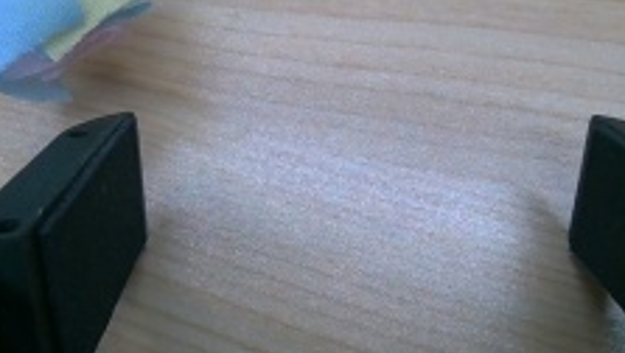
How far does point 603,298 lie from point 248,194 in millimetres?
61

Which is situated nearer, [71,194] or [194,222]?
[71,194]

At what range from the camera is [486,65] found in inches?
4.63

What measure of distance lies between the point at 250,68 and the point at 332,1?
0.076 ft

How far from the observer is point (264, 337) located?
9.7 cm

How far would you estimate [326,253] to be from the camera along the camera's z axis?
0.102m

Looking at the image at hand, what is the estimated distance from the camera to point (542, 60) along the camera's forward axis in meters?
0.118

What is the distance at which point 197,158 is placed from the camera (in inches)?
4.30

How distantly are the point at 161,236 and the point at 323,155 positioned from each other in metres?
0.031

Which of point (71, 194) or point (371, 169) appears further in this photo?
point (371, 169)

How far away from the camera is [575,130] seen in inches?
4.41

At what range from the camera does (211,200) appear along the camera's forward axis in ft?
0.348

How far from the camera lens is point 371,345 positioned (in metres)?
0.096

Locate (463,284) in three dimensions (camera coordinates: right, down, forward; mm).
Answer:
(24, 17, 100)

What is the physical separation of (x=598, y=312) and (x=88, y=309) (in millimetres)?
76

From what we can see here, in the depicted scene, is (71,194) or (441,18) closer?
(71,194)

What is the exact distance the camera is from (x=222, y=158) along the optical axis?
0.359 feet

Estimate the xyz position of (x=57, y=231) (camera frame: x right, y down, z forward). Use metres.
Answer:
(-0.026, 0.006, 0.063)

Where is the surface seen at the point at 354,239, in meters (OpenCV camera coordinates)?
(0.007, 0.010, 0.103)

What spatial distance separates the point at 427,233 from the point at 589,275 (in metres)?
0.027

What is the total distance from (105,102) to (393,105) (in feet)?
0.178
